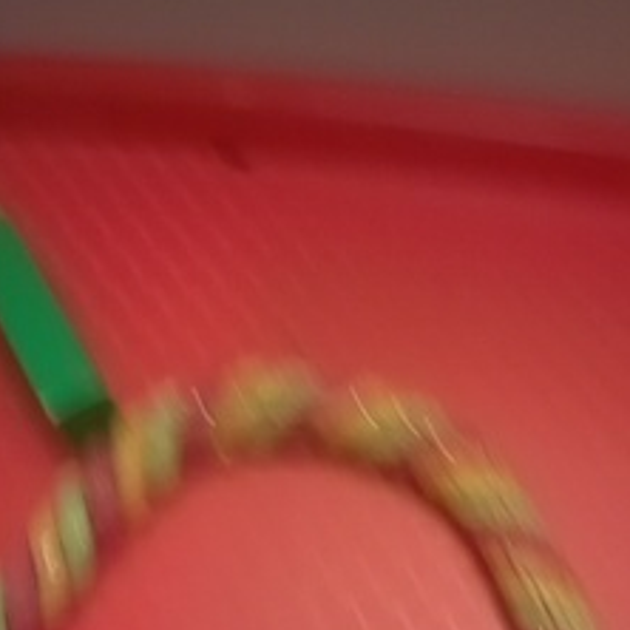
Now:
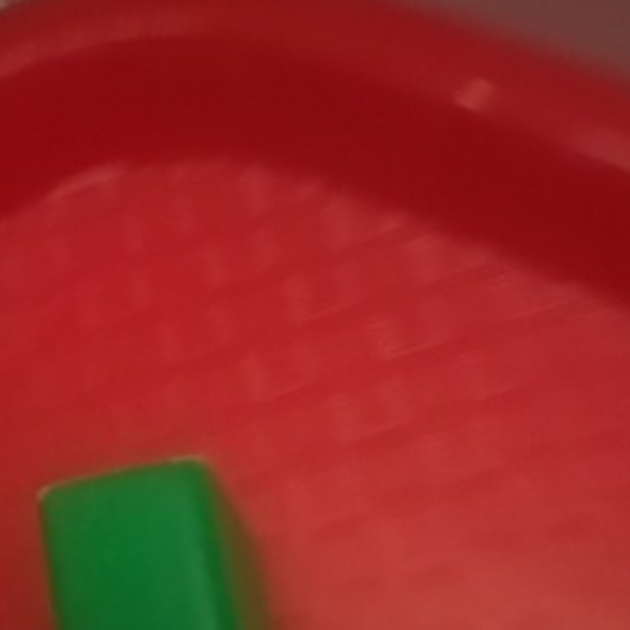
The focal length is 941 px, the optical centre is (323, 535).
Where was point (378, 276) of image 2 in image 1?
[67, 170]
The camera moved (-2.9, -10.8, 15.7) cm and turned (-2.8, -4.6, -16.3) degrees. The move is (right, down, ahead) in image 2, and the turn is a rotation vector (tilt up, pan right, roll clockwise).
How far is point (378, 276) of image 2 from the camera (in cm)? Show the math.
Match in image 1: (67, 170)
Lens distortion: too large to triangulate
Estimated depth ≈ 13.6 cm
